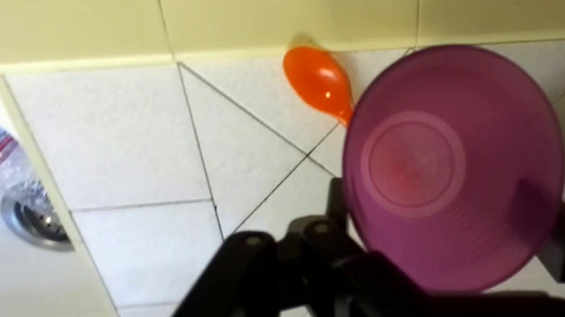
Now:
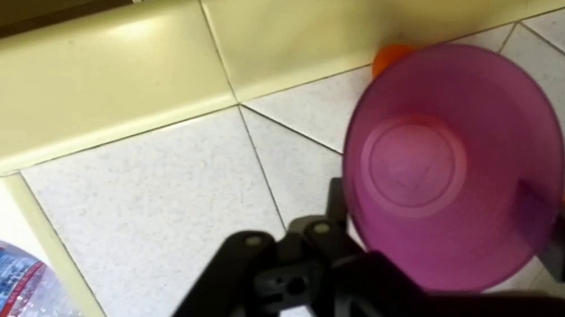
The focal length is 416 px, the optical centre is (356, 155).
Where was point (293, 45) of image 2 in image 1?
[224, 28]
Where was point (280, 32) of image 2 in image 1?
[215, 17]
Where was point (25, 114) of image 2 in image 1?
[9, 37]
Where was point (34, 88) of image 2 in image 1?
[17, 18]
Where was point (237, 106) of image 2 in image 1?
[176, 63]
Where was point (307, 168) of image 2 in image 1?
[226, 120]
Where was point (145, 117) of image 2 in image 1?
[102, 58]
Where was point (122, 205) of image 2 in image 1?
[79, 116]
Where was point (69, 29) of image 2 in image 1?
out of view
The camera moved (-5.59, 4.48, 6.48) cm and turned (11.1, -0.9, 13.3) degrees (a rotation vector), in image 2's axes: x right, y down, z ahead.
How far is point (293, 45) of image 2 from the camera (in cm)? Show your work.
Same point in image 1: (224, 28)
Lens distortion: small
Corrected for the turn = (224, 28) rotated by (-11.1, 0.9, -13.3) degrees = (220, 143)
Shift in y = 143 − 45 = 98 px
Pixels from centre = 143 − 155 = -12 px
Depth = (focal length × move down − pixels from centre × move ahead) / shift = (416 × 4.48 − (-12) × 6.48) / 98 = (1863.68 − (-77.76)) / 98 = 1941.44 / 98 = 19.8 cm
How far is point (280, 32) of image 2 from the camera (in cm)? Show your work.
Same point in image 1: (215, 17)
Lens distortion: small
Corrected for the turn = (215, 17) rotated by (-11.1, 0.9, -13.3) degrees = (209, 135)
Shift in y = 135 − 32 = 103 px
Pixels from centre = 135 − 155 = -20 px
Depth = (focal length × move down − pixels from centre × move ahead) / shift = (416 × 4.48 − (-20) × 6.48) / 103 = (1863.68 − (-129.6)) / 103 = 1993.28 / 103 = 19.4 cm
